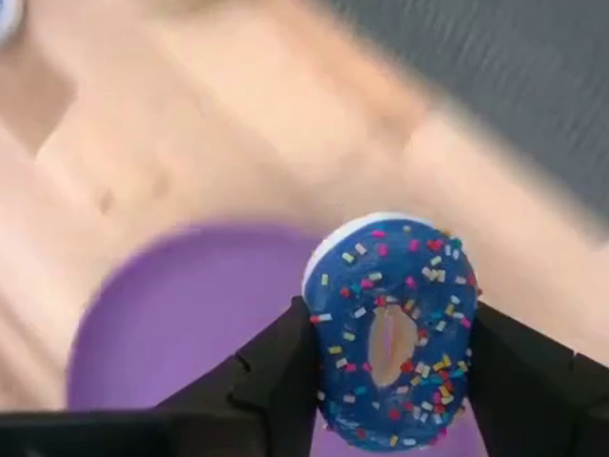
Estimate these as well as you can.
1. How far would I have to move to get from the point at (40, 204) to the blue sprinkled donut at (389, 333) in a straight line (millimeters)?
232 mm
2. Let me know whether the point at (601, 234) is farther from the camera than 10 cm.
Yes
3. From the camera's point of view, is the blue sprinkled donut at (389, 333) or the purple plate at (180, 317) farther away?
The purple plate
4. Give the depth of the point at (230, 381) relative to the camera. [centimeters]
6.7 cm
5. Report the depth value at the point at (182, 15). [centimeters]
22.2 cm
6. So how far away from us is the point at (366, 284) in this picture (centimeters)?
8.6 cm
